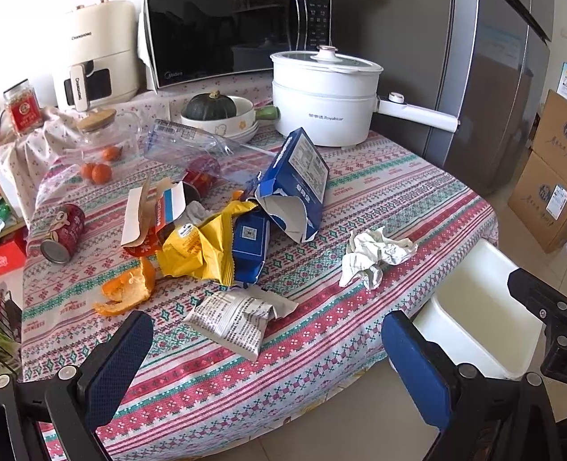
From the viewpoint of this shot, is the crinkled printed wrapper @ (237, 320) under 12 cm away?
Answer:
no
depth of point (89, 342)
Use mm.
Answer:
226 mm
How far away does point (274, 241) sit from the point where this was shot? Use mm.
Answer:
349 mm
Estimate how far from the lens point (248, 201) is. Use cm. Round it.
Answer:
32 cm
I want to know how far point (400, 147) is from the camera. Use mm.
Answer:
571 mm
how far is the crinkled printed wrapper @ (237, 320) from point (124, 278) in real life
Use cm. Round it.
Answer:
15 cm
